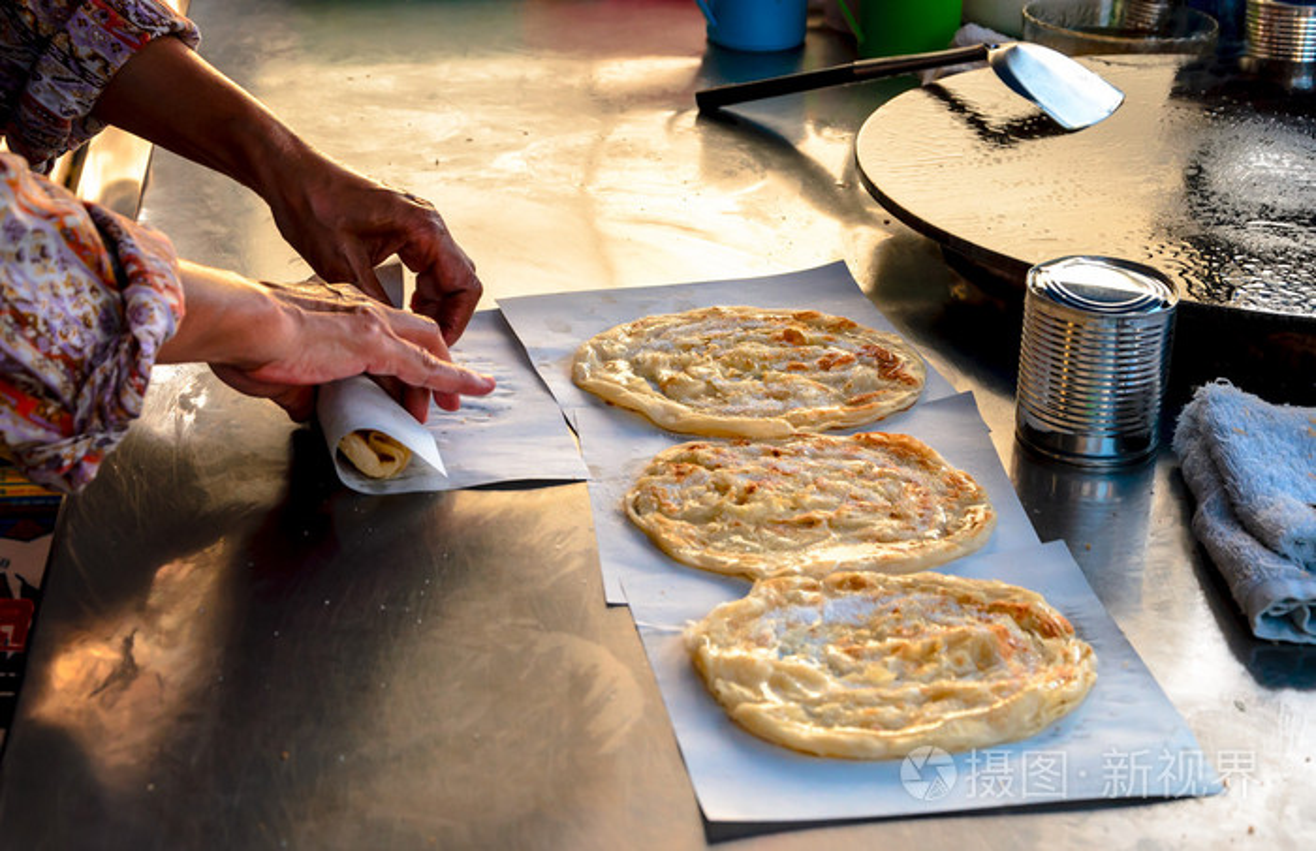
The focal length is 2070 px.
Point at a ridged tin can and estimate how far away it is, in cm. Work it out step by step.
Location: (1095, 359)
Opposite edges: (1083, 464), (1104, 258)
Size in the image = √((1104 − 1083)² + (464 − 258)²) = 207 px
Physical size ≈ 10.6 cm
Distance from the camera = focal length × physical size / size in the image = 2070 × 10.6 / 207 = 106.0 cm
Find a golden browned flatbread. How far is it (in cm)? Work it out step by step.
Location: (890, 664)
Opposite edges: (694, 660), (1093, 667)
Size in the image = √((1093 − 694)² + (667 − 660)²) = 399 px
Physical size ≈ 17.9 cm
Distance from the camera = focal length × physical size / size in the image = 2070 × 17.9 / 399 = 92.9 cm
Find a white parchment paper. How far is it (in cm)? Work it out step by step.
Location: (929, 778)
Opposite edges: (670, 711), (1194, 739)
Size in the image = √((1194 − 670)² + (739 − 711)²) = 525 px
Physical size ≈ 22.5 cm
Distance from the camera = focal length × physical size / size in the image = 2070 × 22.5 / 525 = 88.7 cm
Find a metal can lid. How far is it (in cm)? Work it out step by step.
Location: (1102, 286)
Opposite edges: (1029, 277), (1177, 295)
Size in the image = √((1177 − 1029)² + (295 − 277)²) = 149 px
Physical size ≈ 7.6 cm
Distance from the camera = focal length × physical size / size in the image = 2070 × 7.6 / 149 = 105.6 cm
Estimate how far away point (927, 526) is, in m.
1.029
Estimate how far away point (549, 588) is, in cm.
99.7
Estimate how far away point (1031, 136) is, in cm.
137.6
